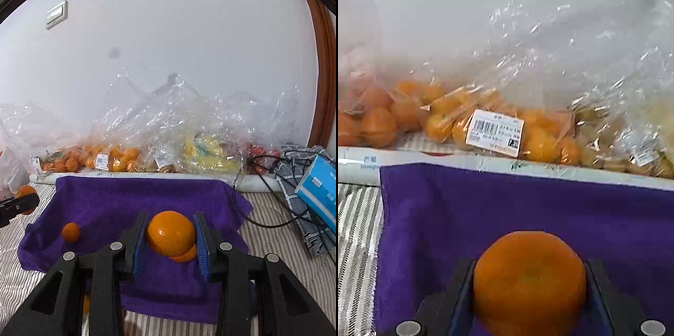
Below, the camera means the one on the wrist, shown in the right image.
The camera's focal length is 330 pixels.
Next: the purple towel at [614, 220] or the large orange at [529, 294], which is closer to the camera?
The large orange.
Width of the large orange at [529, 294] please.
Approximately 41 mm.
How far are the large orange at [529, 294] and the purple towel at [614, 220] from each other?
Approximately 205 mm.
